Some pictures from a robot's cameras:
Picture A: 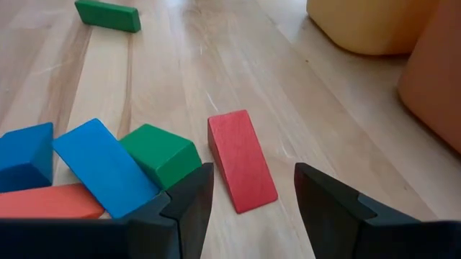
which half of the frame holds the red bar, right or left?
Left

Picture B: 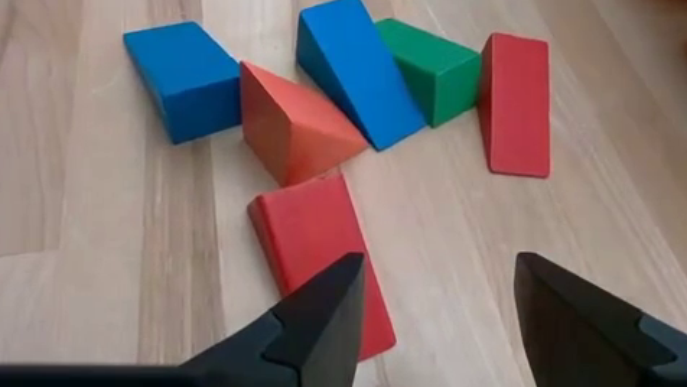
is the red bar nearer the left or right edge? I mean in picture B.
Right

